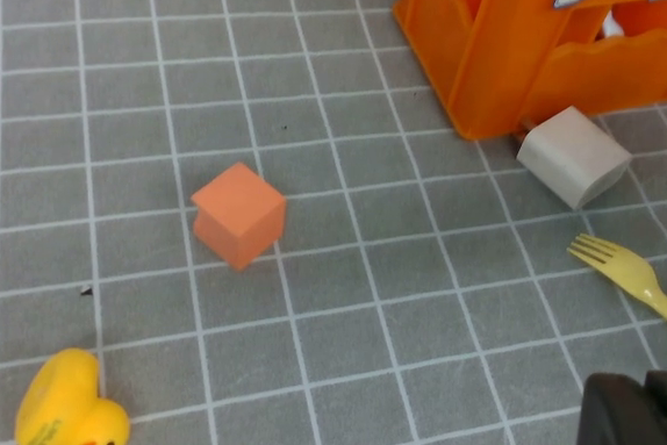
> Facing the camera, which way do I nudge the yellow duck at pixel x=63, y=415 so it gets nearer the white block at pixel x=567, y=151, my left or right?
left
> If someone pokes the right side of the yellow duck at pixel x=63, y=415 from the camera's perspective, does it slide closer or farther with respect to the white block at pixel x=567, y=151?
farther
